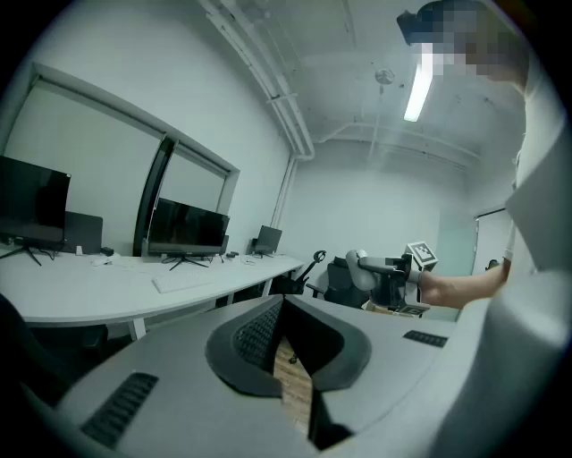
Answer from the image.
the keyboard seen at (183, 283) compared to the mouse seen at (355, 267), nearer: mouse
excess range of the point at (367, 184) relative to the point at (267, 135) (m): 0.45
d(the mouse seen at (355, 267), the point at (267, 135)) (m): 2.11
